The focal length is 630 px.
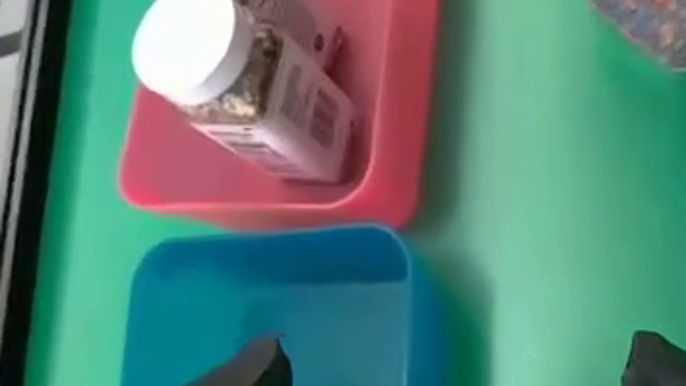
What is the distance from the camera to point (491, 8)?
32.5 cm

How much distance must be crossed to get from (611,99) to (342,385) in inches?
7.29

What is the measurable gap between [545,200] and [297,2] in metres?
0.148

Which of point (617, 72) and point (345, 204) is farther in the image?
point (617, 72)

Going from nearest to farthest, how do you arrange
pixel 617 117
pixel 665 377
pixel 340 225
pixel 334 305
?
pixel 665 377 < pixel 340 225 < pixel 617 117 < pixel 334 305

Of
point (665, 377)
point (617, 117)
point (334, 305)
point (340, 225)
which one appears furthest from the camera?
point (334, 305)

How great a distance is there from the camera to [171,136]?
33.0 centimetres

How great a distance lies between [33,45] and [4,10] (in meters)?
2.028

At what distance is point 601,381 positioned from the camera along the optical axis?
0.247 meters

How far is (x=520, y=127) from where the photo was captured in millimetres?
298

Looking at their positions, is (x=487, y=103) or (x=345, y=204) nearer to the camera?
(x=345, y=204)

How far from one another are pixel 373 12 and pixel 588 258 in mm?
176

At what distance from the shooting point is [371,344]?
0.990ft

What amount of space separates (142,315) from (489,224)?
0.164 meters

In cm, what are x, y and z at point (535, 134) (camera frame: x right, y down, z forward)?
(9.1, -2.7, 29.3)

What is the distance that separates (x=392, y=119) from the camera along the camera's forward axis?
0.875 ft

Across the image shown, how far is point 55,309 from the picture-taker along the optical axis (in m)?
0.401

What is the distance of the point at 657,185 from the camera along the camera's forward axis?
26.2 centimetres

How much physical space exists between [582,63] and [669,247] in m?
0.097

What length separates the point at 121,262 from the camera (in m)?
0.391

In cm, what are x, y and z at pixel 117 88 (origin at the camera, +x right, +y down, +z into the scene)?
(-14.9, -6.8, 44.0)

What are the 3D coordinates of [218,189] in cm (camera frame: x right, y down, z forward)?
(-6.6, -0.1, 34.3)

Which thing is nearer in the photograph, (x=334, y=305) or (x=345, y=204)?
(x=345, y=204)
